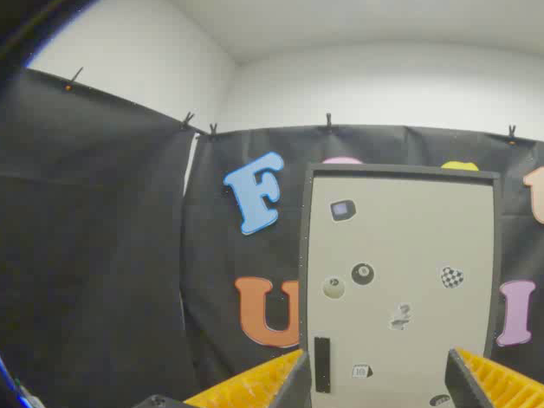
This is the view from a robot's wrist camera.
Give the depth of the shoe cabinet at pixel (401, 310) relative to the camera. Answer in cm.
43.0 cm

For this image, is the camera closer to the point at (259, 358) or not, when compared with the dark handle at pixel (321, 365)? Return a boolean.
false

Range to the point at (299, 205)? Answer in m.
1.050 m

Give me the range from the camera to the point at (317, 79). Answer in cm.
148.6 cm

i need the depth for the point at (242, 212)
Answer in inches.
44.4 in

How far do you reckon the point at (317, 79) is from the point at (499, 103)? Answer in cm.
102.2 cm

